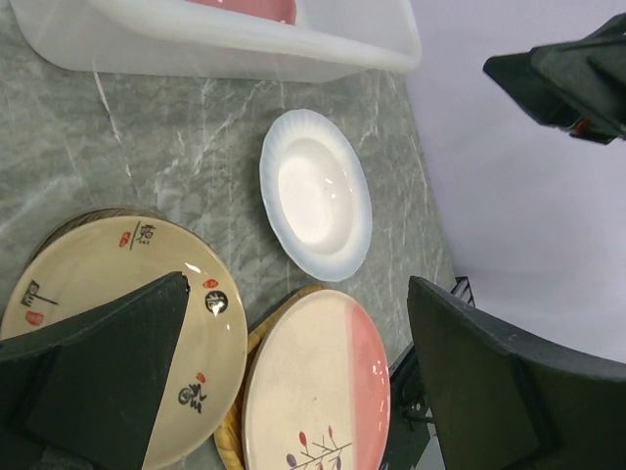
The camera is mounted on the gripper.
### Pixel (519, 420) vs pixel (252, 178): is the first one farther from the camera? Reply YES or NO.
NO

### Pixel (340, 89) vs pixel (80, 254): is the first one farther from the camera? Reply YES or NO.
YES

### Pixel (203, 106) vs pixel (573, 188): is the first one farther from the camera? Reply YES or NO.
NO

